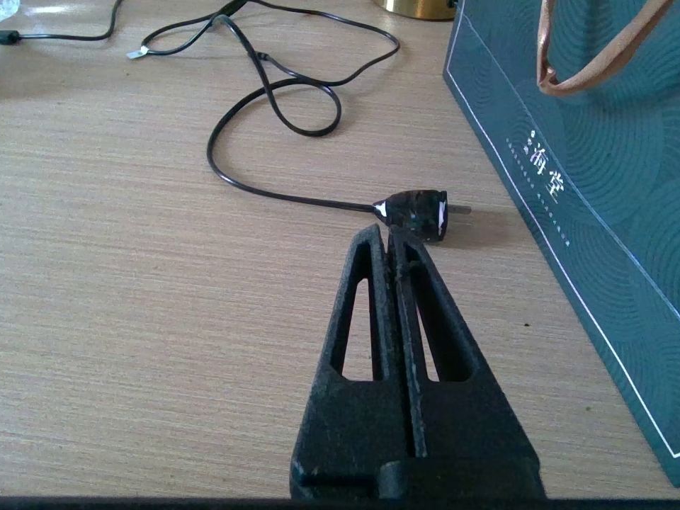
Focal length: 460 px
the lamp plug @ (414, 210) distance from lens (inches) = 10.8
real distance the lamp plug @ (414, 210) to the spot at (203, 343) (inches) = 5.6
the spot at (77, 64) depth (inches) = 15.4
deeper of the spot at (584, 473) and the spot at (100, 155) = spot at (100, 155)
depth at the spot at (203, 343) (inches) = 9.5
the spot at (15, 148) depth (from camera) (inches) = 12.9
